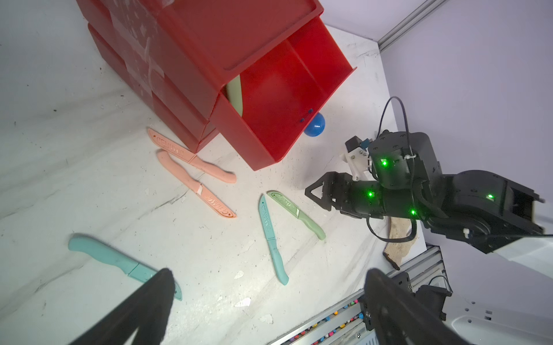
The point at (477,143) is how far from the camera? Answer: 21.7 inches
Give the depth of the point at (220,99) relative to the camera. Answer: 6.9 inches
i need the depth for the point at (107,211) Answer: 11.3 inches
What's the distance between the point at (477,143) and the point at (445,55)? Answer: 10.6 inches
Estimate the distance that separates the point at (306,176) and the point at (107,211). Answer: 14.7 inches
